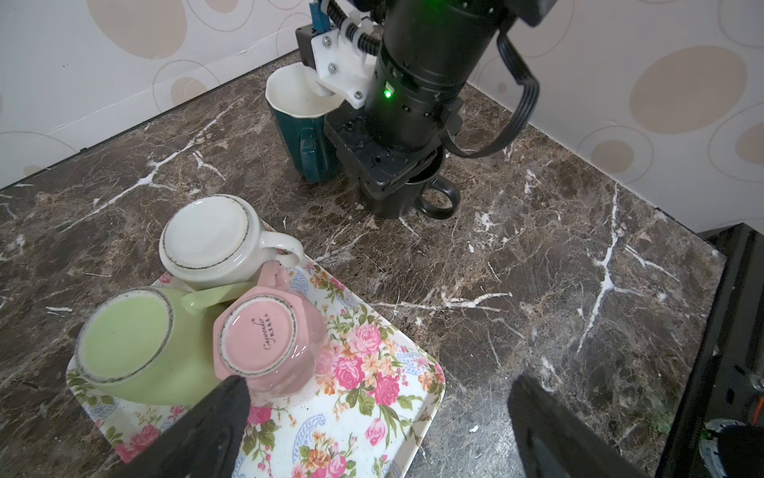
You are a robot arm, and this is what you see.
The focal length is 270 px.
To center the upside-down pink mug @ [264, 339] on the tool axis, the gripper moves 73 millimetres to the left and 44 millimetres down.
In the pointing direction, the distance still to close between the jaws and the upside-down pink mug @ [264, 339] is 63 millimetres.
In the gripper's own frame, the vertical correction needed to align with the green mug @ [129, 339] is 44 millimetres down.
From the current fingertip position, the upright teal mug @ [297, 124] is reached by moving 81 millimetres to the left, 62 millimetres up and 223 millimetres forward.
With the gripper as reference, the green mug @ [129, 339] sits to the left.
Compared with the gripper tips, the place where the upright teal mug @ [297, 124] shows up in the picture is higher.
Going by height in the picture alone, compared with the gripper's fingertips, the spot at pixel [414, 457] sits lower.
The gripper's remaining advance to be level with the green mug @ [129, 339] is 63 millimetres.
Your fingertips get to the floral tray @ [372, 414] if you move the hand 6 millimetres to the left, 164 millimetres down and 92 millimetres forward.
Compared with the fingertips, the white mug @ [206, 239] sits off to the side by 147 millimetres to the left.
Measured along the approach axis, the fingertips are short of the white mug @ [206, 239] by 141 millimetres.
